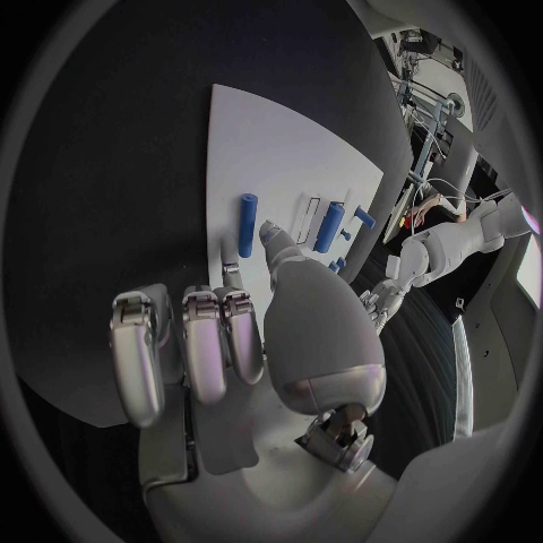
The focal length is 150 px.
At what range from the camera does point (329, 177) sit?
7.05 inches

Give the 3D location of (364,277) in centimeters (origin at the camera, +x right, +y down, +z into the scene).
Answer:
(94.2, 5.1, 130.6)

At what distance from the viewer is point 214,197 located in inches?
4.45

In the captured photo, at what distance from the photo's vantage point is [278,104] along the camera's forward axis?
0.321 ft

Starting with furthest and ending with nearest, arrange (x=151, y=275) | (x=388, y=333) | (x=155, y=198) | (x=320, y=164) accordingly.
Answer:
(x=388, y=333)
(x=320, y=164)
(x=151, y=275)
(x=155, y=198)

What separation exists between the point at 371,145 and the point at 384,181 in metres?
0.18

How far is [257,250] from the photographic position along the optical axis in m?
0.17

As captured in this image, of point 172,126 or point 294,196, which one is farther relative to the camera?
point 294,196

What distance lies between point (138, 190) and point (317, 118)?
0.556ft

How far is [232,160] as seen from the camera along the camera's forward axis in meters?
0.10

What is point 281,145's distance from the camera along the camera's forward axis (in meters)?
0.12

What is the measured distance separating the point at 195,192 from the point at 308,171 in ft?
0.40

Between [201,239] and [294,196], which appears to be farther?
[294,196]

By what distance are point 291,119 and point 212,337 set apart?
149mm

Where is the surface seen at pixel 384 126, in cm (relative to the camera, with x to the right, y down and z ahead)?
(22.2, -22.2, 18.8)

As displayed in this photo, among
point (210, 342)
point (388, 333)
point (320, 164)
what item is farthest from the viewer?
point (388, 333)

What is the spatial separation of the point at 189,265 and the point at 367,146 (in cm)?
30.2

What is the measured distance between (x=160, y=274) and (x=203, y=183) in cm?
7.6

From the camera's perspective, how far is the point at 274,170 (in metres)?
0.13

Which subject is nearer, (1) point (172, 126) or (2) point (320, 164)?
(1) point (172, 126)

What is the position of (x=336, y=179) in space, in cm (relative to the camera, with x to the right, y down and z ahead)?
(9.8, -10.5, 18.9)

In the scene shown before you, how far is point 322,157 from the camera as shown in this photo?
15.5cm

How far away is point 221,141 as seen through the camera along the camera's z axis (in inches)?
3.64
